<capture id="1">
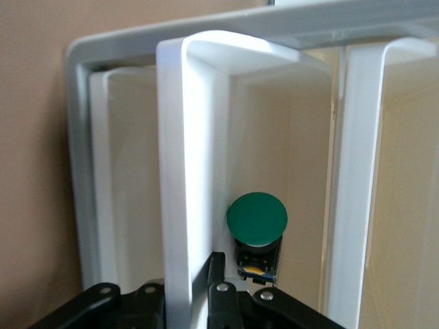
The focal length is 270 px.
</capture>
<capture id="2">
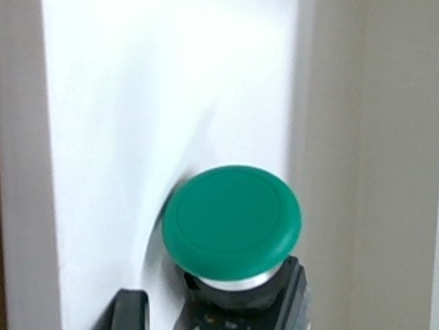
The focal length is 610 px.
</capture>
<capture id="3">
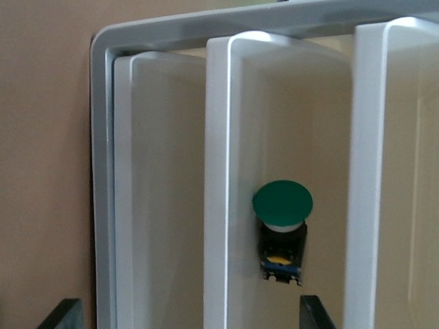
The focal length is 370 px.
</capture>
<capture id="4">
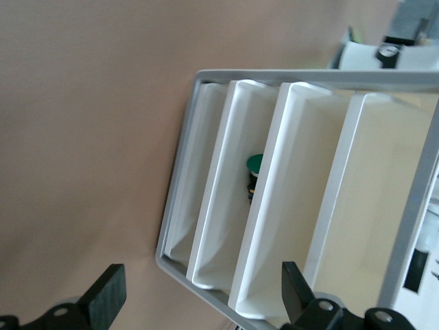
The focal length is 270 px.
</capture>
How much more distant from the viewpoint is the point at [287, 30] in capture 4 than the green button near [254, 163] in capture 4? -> by 6.2 in
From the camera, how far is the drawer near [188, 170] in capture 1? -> 4.4 in or so.
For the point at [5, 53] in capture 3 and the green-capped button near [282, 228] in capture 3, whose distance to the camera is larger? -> The green-capped button near [282, 228] in capture 3, I'd say.
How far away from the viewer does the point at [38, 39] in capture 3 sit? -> The depth is 7.1 in.
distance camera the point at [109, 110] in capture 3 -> Maybe 8.4 in.
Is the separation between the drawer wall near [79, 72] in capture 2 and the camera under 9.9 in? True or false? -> true
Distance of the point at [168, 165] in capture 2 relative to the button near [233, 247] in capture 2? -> Approximately 1.2 in.
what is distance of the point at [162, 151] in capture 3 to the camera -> Its depth is about 9.3 in.
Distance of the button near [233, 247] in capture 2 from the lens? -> 6.6 in or so.
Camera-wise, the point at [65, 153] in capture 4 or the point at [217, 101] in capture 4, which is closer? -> The point at [65, 153] in capture 4 is nearer.
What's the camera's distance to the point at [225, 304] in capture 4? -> Maybe 11.9 in.
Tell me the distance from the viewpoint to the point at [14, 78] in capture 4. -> I'd say 8.9 in.
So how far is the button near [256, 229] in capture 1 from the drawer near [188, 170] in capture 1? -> Approximately 3.2 in.
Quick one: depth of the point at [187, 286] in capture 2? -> Somewhere near 7.2 in.
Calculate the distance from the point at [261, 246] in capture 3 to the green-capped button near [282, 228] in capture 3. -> 1.1 in or so.
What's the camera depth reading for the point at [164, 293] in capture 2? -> About 7.1 in from the camera.
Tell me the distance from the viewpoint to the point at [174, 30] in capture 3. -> It's roughly 7.7 in from the lens.
